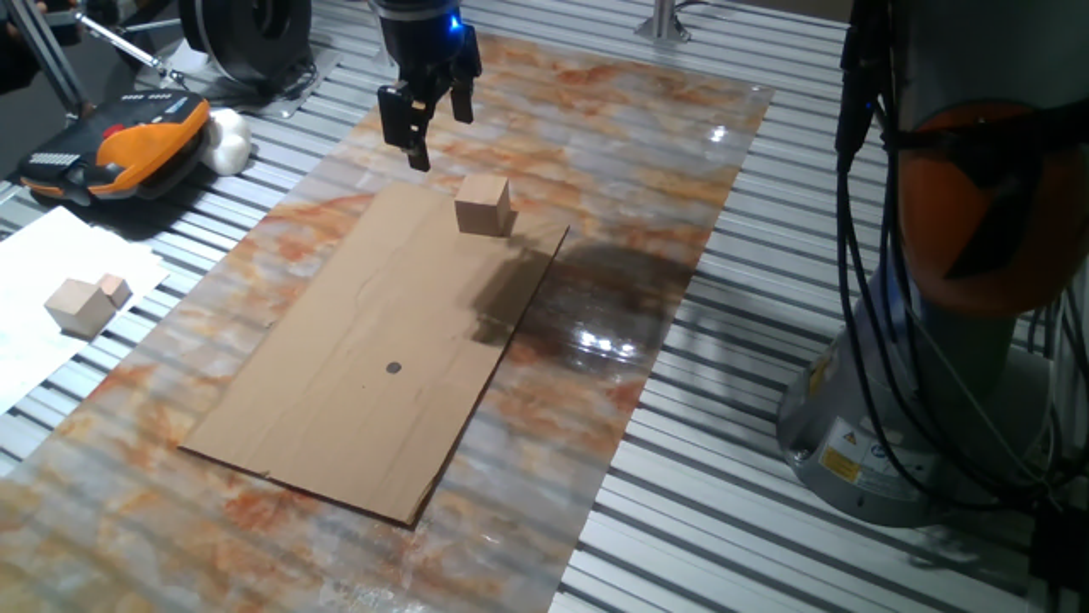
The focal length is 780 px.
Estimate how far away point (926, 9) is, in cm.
46.5
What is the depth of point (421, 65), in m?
0.73
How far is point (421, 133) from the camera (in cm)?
76.7
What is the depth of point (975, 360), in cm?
64.4
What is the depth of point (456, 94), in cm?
83.7
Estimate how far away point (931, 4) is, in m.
0.46
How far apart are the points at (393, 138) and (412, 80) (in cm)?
5.8
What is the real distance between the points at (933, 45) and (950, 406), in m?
0.32
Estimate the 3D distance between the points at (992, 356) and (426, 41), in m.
0.56
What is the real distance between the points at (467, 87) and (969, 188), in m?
0.51
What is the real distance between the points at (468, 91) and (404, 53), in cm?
12.1
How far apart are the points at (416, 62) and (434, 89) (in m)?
0.04
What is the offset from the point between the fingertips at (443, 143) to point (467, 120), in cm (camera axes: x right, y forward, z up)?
2.3, 2.1, 3.0
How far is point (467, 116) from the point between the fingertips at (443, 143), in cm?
4.4
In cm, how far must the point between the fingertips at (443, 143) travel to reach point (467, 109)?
4.7
